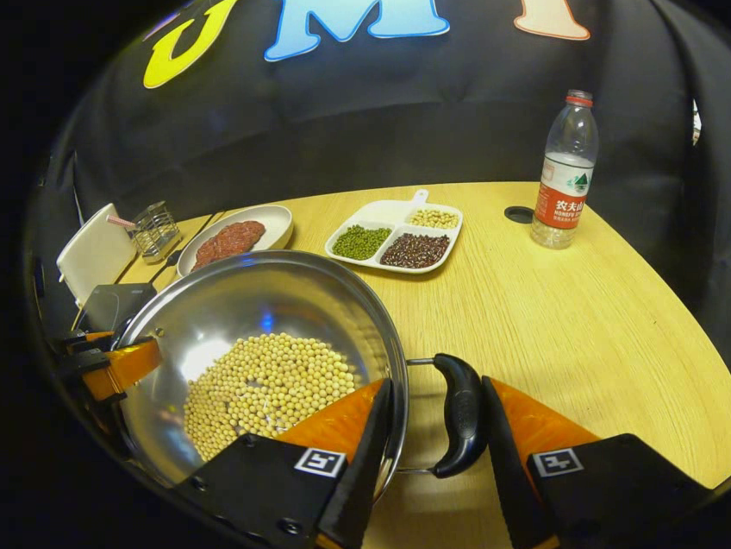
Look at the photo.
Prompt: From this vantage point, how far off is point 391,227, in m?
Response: Approx. 0.372 m

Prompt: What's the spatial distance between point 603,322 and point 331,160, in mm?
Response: Approx. 547 mm

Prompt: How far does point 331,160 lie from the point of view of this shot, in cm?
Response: Approx. 51.8 cm

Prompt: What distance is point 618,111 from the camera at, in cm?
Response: Approx. 29.4 cm

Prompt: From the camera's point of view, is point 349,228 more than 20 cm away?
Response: Yes

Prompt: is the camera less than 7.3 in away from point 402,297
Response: No

